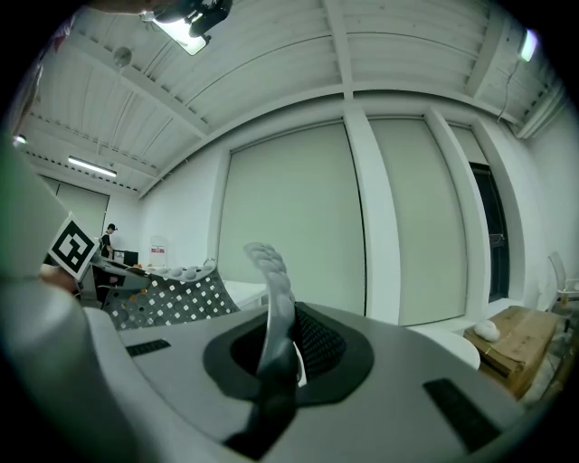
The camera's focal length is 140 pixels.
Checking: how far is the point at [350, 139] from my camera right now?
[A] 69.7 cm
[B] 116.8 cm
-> [B] 116.8 cm
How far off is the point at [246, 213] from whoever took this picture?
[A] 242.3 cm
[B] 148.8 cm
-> [B] 148.8 cm
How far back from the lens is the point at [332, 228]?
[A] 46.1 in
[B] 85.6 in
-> [A] 46.1 in
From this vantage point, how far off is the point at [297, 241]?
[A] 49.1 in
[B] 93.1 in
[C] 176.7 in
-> [A] 49.1 in
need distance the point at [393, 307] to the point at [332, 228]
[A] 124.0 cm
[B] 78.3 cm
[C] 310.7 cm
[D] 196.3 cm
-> [B] 78.3 cm
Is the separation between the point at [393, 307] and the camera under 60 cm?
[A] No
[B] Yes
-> [A] No
